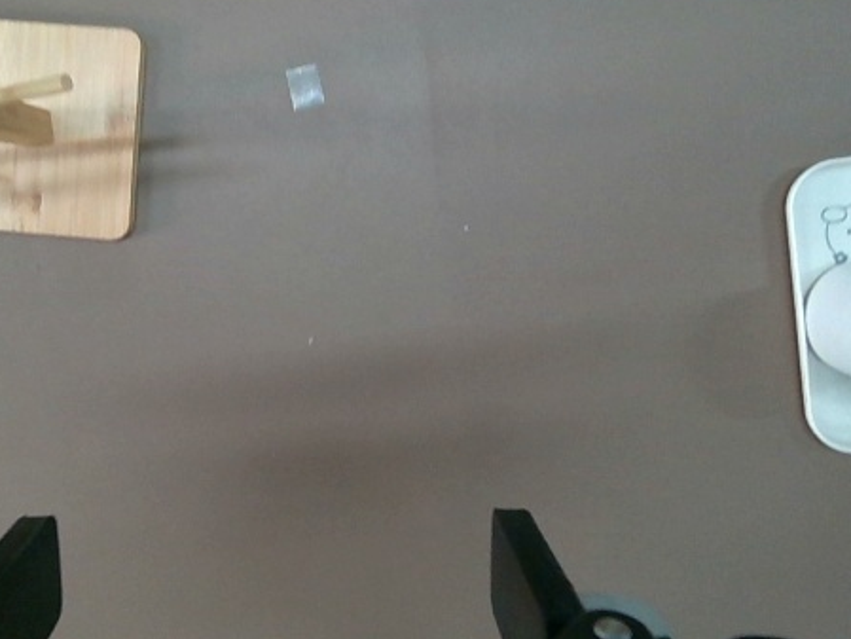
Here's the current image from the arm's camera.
**How long is a straight line from the fingertips to the small pale scrap located at (306, 88) in millimeters? A rough figure will do. Digits only.**
437

